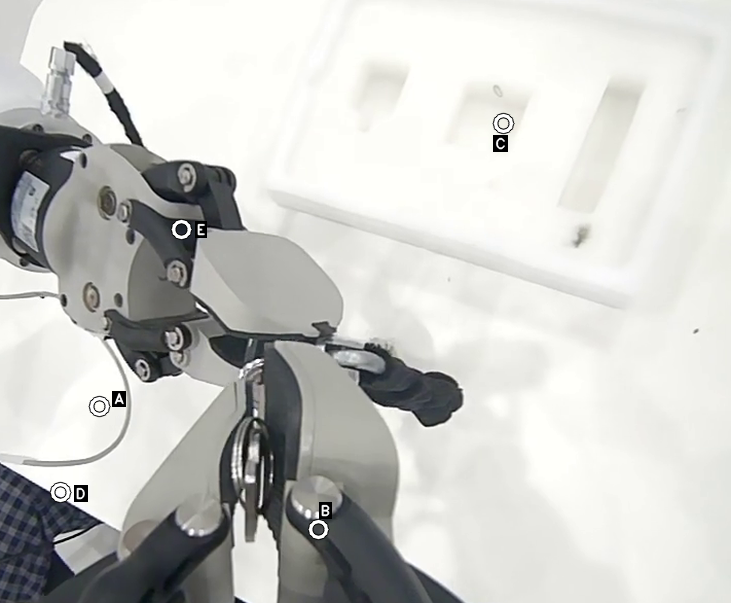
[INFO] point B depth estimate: 0.08 meters.
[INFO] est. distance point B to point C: 0.40 meters.
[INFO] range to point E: 0.17 meters.
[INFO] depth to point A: 0.49 meters.
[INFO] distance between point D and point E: 0.48 meters.
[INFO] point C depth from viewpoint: 0.42 meters.
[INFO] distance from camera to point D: 0.48 meters.
